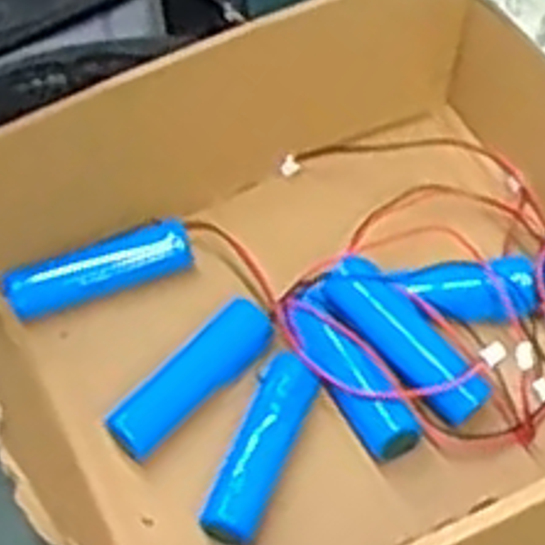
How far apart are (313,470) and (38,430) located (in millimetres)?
115

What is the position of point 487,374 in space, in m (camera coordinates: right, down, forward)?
(0.071, 0.034, 0.449)

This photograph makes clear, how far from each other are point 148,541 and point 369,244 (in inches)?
5.47

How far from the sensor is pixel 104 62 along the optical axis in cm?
48.9

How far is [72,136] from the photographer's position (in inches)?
19.29

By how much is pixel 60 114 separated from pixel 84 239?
0.055 m

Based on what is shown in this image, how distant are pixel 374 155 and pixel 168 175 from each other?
0.270 ft

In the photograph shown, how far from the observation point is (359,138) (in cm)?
54.3

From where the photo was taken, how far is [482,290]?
1.565ft

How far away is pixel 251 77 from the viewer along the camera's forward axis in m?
0.505

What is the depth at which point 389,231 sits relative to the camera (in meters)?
0.511

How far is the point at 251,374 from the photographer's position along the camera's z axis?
1.562 ft

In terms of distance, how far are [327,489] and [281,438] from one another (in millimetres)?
23

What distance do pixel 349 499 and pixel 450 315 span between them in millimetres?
77

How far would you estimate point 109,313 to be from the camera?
509 millimetres

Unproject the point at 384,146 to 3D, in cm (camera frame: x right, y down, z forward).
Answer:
(4.5, -5.1, 54.7)

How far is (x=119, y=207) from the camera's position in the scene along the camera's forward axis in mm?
517

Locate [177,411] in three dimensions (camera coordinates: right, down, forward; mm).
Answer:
(-32, 47, 467)
